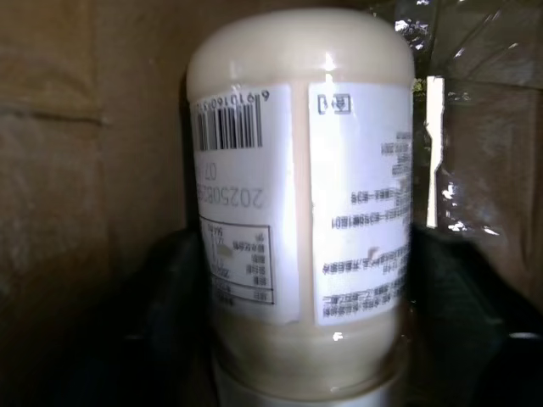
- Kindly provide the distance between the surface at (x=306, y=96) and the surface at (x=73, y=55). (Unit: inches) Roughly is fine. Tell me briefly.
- It's about 2 inches.
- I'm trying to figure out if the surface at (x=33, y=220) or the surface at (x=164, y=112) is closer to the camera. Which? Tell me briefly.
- The surface at (x=33, y=220) is nearer the lens.
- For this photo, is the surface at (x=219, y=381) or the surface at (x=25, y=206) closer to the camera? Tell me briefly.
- The surface at (x=25, y=206) sits closer.
